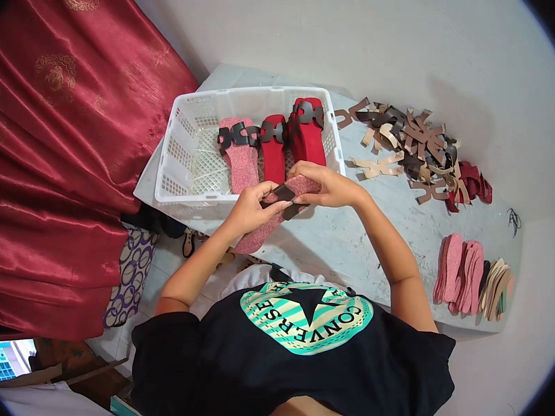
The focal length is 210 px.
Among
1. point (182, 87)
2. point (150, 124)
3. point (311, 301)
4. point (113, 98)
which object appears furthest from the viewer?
point (182, 87)

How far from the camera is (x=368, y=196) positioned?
1.096ft

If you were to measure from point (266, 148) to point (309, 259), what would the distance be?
350 millimetres

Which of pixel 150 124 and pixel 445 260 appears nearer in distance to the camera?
pixel 445 260

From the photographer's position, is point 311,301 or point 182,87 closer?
point 311,301

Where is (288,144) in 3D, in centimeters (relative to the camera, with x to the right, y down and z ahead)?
(3.5, -19.7, 64.9)

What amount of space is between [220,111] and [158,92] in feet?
1.116

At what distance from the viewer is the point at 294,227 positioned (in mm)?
624

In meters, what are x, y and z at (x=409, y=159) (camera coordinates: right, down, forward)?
(0.478, -0.172, 0.651)

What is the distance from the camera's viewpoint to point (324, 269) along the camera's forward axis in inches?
23.16

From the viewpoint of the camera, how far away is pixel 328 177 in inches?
12.76

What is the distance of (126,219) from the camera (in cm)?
103.2

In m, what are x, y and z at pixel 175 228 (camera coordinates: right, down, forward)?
(-0.677, 0.141, 1.305)

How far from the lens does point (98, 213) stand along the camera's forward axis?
0.753 m

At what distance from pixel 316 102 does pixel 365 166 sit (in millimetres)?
269

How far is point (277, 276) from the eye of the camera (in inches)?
16.49

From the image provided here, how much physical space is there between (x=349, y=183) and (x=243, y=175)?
0.364 m

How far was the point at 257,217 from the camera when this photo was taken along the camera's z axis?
0.335 metres

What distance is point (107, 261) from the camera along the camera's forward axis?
2.134 feet

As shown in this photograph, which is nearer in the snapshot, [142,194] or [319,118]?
[319,118]

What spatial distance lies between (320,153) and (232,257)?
97.5cm

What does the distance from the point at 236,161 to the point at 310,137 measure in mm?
230

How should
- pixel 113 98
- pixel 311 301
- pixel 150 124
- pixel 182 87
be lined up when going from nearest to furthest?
pixel 311 301 < pixel 113 98 < pixel 150 124 < pixel 182 87
